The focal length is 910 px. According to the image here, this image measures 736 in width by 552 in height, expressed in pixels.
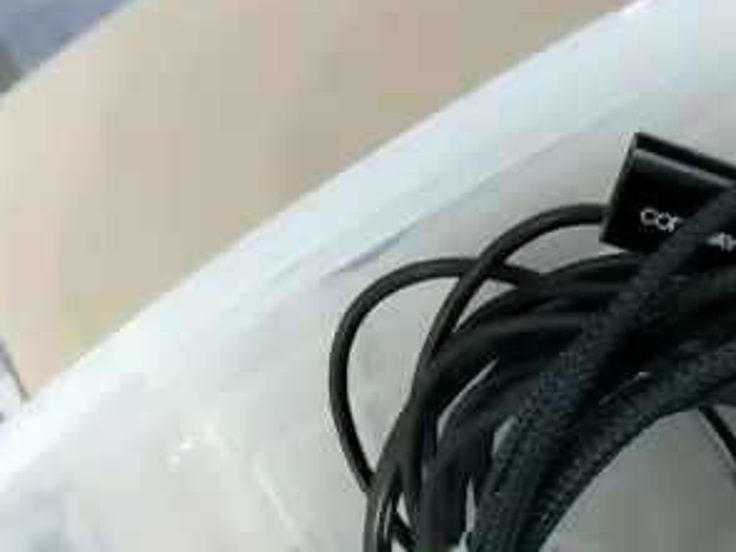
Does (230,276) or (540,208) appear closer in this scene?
(230,276)

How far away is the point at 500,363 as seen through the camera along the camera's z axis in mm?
217

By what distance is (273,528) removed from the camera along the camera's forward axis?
0.301 metres

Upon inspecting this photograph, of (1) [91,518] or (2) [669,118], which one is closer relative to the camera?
(2) [669,118]

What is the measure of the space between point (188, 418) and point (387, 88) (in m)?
0.123

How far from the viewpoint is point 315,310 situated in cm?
27.4

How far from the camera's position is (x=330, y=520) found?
0.297 m

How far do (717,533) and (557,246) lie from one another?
0.342 ft

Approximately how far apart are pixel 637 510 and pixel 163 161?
0.634 feet

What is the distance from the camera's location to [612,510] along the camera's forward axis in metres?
0.265

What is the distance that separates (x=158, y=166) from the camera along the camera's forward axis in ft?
0.998

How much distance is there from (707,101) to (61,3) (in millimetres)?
1309

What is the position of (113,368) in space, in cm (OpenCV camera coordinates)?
(-5.6, 1.9, 19.3)

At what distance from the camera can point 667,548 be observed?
0.263 meters

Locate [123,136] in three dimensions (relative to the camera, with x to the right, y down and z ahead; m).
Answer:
(-0.085, -0.049, 0.307)

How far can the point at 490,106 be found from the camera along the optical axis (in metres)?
0.155

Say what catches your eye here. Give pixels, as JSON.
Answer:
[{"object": "clear bin", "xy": [153, 498]}]
